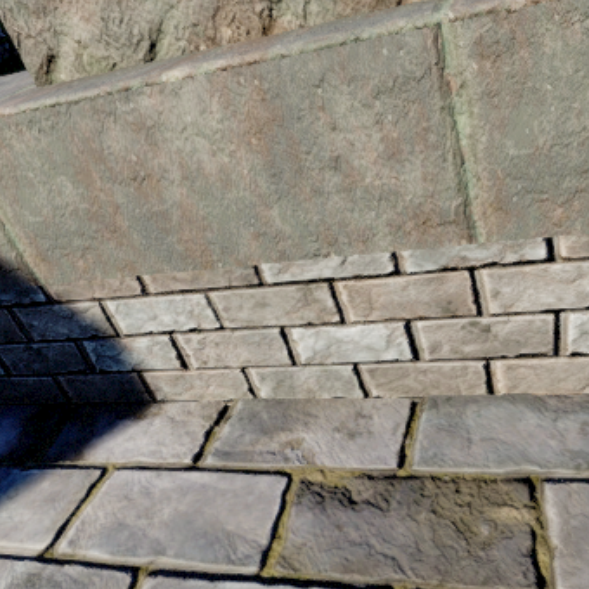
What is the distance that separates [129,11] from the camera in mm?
1498

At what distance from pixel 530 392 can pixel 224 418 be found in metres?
0.95

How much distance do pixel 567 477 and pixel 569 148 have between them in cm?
78

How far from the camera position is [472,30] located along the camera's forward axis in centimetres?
100

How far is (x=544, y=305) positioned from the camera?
134 cm

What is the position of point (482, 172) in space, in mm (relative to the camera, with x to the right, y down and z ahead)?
(423, -275, 1172)

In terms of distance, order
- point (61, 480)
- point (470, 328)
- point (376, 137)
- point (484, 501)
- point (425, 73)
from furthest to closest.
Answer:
point (61, 480) > point (470, 328) > point (484, 501) > point (376, 137) > point (425, 73)

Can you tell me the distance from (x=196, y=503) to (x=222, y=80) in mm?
1122

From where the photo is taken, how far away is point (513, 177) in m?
1.16

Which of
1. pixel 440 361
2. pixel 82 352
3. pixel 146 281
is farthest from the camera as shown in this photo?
pixel 82 352

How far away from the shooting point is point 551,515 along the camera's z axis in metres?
1.26

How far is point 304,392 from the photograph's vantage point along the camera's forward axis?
1807mm

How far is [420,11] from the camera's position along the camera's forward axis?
44.1 inches

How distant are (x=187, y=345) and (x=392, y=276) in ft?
2.42

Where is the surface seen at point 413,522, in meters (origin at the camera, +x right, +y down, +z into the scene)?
(0.30, 0.54, 1.38)

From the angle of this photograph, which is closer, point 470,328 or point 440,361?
point 470,328

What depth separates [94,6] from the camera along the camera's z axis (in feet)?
4.99

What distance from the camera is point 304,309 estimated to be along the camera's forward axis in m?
1.59

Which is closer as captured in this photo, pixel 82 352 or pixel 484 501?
pixel 484 501

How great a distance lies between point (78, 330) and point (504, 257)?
4.54ft

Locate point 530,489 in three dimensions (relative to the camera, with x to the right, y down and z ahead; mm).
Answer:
(579, 465, 1340)

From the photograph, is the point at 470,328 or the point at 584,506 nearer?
the point at 584,506

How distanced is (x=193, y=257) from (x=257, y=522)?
71cm
